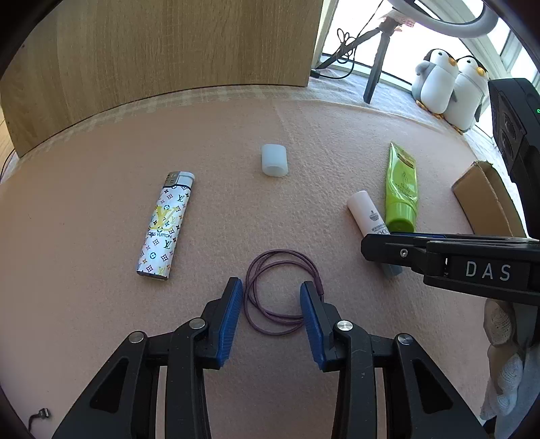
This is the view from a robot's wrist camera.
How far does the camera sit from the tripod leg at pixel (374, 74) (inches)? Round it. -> 10 inches
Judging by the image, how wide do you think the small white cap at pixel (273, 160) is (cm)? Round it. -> 2 centimeters
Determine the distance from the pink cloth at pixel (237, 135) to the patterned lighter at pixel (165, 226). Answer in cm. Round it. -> 12 centimeters
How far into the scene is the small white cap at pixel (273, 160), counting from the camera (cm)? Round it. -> 16 centimeters
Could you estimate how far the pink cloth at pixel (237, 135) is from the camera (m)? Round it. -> 0.19 meters
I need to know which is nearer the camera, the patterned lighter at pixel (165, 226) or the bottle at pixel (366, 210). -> the patterned lighter
